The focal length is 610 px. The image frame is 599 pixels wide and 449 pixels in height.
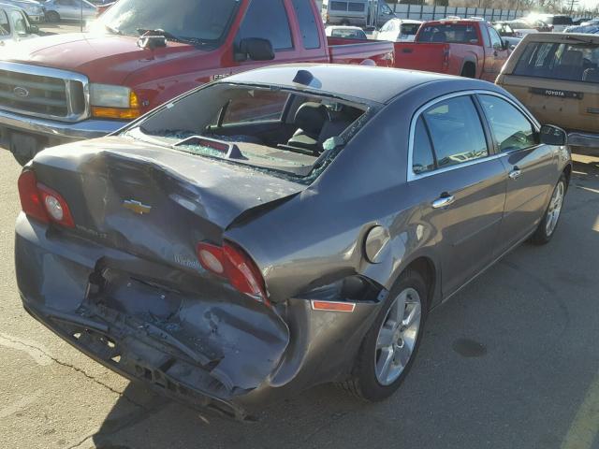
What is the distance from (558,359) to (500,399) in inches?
26.7

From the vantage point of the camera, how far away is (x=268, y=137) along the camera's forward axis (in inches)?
168

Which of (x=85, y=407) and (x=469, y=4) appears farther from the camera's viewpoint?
(x=469, y=4)

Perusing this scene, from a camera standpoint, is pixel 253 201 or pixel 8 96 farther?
pixel 8 96

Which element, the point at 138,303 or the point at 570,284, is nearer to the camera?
the point at 138,303

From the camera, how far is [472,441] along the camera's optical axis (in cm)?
295

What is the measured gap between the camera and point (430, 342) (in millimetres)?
3859

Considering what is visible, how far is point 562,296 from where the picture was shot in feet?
15.3

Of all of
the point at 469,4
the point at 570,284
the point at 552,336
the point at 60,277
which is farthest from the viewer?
the point at 469,4

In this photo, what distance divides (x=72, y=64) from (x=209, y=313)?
3650 millimetres

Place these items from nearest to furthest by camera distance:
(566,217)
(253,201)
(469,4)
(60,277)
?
1. (253,201)
2. (60,277)
3. (566,217)
4. (469,4)

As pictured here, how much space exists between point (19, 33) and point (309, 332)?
10.4 meters

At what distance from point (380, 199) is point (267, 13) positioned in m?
4.53

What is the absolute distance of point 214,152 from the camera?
3.17 metres

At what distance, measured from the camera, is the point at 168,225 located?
2.62 meters

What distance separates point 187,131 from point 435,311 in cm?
211

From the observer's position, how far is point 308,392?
325 cm

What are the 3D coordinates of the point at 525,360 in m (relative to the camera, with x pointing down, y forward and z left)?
(0.83, 3.71, -1.38)

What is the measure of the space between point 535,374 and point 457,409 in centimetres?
68

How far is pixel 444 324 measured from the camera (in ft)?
13.5

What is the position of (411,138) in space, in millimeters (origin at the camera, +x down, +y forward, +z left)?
(-460, 3258, -601)

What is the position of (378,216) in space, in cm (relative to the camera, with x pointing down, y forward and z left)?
(-4, 286, -37)

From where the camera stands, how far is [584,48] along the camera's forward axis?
336 inches
